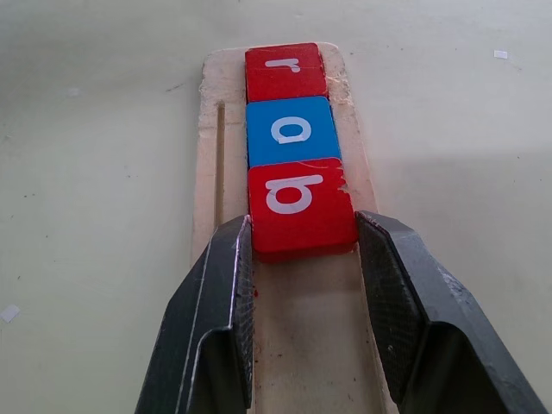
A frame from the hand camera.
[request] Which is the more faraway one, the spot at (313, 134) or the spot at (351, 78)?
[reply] The spot at (351, 78)
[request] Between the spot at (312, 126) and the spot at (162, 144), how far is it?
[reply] 2.4 in
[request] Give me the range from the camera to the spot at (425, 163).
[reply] 5.1 in
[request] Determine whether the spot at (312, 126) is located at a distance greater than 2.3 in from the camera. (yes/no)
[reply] Yes
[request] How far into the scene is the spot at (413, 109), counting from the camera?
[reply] 5.6 in
